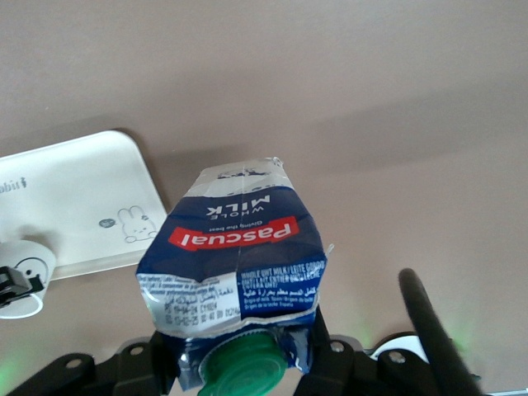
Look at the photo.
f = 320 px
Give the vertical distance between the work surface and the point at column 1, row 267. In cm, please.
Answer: About 9.1 centimeters.
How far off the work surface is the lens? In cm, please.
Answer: About 43.2 centimeters.
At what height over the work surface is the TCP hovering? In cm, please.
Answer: About 31.6 centimeters.
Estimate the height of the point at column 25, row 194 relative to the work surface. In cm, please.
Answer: About 1.6 centimeters.
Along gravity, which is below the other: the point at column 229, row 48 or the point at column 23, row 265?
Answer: The point at column 229, row 48.
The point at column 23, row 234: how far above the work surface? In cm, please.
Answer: About 1.8 centimeters.
